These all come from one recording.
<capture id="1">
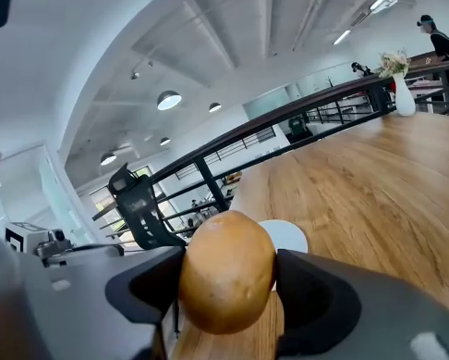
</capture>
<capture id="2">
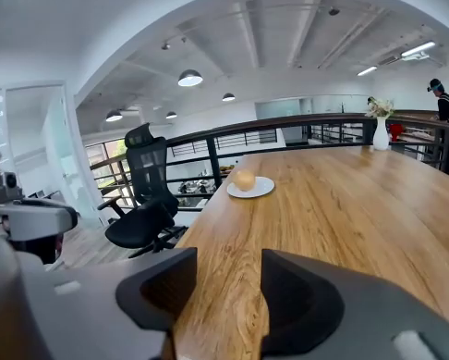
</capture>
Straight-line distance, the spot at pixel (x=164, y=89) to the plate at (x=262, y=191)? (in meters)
About 6.60 m

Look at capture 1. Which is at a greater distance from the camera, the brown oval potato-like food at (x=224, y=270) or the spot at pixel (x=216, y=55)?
The spot at pixel (x=216, y=55)

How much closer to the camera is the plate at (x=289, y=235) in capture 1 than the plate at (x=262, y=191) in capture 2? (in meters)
0.18 m

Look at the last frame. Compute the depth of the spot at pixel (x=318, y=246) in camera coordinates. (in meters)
About 0.19 m

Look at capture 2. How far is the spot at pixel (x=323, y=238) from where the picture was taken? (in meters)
About 0.20 m

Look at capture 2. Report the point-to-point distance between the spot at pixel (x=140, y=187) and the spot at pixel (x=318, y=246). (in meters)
About 1.37 m

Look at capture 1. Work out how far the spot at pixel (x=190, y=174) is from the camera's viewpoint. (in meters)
About 6.41 m

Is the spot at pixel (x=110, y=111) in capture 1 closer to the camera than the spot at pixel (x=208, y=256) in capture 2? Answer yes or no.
No

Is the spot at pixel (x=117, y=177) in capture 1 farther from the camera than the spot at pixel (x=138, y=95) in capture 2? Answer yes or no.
No

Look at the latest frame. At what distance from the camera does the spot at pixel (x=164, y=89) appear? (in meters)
About 5.06 m

